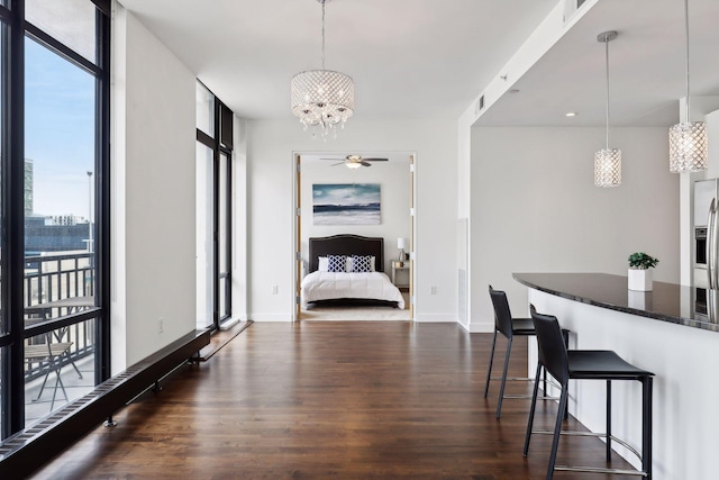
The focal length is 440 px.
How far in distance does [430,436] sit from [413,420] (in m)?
0.24

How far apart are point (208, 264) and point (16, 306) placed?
9.70 ft

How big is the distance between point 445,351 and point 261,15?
3521 mm

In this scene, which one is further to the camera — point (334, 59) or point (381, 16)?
point (334, 59)

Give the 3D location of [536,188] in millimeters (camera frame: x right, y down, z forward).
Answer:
(2219, -648, 5527)

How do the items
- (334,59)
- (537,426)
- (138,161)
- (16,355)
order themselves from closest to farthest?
(16,355) → (537,426) → (138,161) → (334,59)

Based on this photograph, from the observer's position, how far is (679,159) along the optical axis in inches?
95.6

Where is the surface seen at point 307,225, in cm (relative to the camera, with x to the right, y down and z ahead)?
(-114, -32, 960)

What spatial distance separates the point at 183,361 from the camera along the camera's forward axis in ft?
12.0

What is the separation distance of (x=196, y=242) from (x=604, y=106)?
4.50 meters

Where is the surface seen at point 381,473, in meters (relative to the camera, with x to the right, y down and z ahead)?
(0.11, 1.19, 2.24)

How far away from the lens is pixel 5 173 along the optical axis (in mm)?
2275

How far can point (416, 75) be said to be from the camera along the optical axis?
4.43 m

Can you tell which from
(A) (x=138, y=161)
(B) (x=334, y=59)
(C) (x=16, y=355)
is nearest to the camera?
(C) (x=16, y=355)

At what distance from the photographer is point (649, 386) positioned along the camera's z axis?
194cm

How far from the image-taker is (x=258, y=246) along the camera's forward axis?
616 centimetres

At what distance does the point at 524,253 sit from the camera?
5.54 meters

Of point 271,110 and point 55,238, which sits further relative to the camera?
point 271,110

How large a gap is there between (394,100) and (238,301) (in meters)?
3.38

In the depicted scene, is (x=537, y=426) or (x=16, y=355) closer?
(x=16, y=355)

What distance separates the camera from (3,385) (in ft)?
7.52

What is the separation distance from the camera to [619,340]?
2.42 m

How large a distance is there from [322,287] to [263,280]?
4.35ft
